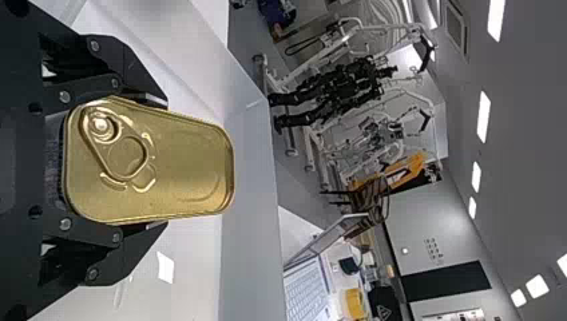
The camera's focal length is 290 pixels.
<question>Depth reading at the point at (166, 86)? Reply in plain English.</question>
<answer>I'd estimate 34.4 cm.</answer>
